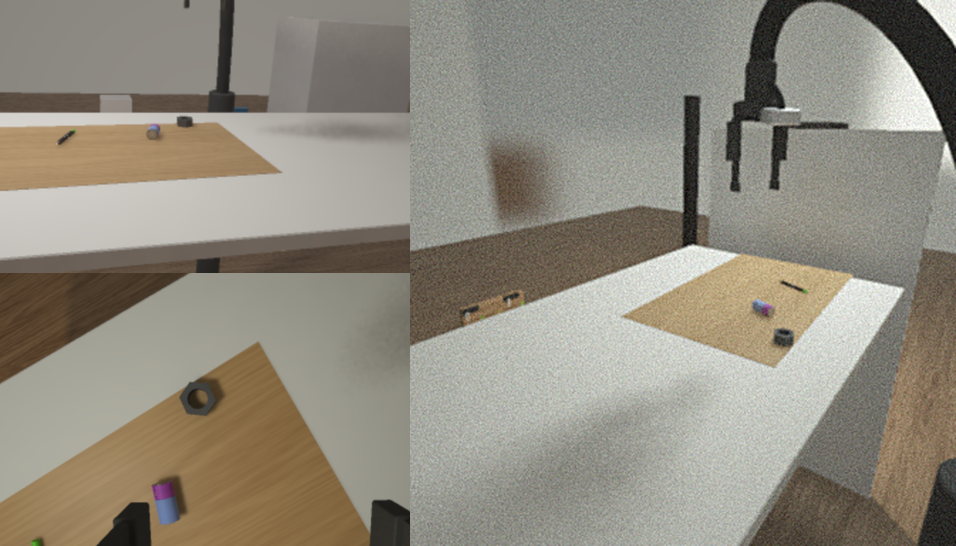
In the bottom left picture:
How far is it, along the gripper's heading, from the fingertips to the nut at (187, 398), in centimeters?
about 27.6 cm

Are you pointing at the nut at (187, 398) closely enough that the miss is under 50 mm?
no

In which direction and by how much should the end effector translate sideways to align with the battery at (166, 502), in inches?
3.5 in to the left

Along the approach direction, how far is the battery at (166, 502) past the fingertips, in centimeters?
about 26.5 cm

